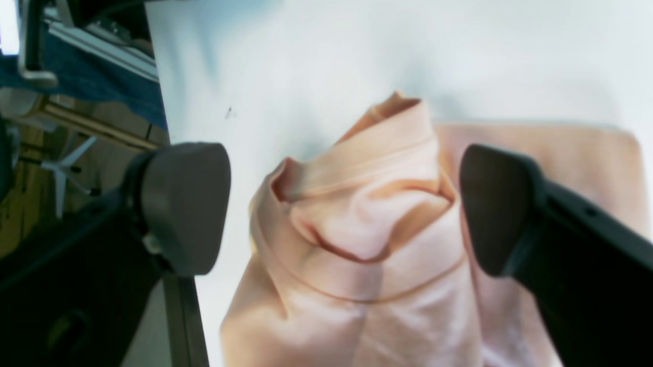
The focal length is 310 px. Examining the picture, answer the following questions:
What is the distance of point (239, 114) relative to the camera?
313mm

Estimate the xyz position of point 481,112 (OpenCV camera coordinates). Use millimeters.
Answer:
(97, -45, 191)

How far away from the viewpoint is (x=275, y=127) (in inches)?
11.20

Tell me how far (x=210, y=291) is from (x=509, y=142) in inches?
10.72

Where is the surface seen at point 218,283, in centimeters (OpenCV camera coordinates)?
(-9.8, 9.1, 29.2)

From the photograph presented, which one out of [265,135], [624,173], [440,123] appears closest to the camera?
[624,173]

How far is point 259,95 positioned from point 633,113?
0.27 meters

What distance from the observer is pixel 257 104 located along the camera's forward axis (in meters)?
0.30

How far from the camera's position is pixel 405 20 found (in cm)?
22.8

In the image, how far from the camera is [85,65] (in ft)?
2.47

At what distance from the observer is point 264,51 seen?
306 mm

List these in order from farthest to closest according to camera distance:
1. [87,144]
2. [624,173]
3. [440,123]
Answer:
1. [87,144]
2. [440,123]
3. [624,173]

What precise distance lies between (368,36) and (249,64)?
5.18 inches

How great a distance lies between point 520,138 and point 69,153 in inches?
116.44

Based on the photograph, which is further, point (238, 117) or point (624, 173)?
point (238, 117)

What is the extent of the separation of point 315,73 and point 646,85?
8.41 inches

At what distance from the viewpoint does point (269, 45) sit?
30.4 centimetres

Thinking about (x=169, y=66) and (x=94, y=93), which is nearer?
(x=169, y=66)

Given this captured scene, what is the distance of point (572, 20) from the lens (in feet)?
0.56

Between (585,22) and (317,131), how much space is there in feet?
0.61

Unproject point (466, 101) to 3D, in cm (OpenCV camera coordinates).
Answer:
(9.0, -5.3, 19.7)

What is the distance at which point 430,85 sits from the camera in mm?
211
